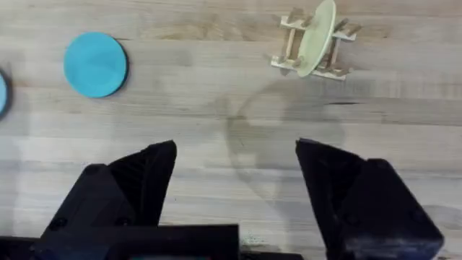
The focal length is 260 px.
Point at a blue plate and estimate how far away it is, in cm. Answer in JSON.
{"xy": [95, 58], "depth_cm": 47.3}
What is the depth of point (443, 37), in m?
0.444
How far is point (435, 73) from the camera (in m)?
0.448
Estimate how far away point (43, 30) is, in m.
0.479
